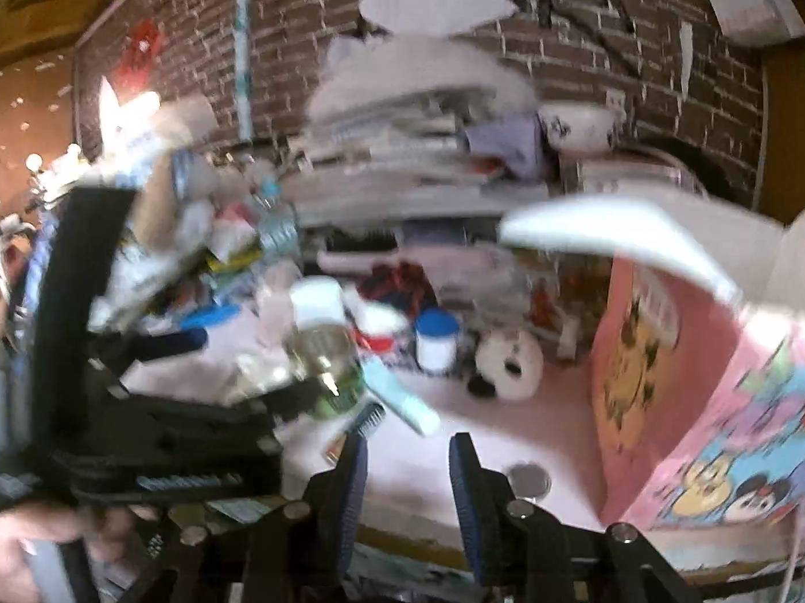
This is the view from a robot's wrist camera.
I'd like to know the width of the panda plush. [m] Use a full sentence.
To grasp the panda plush, the gripper must open about 0.046 metres.
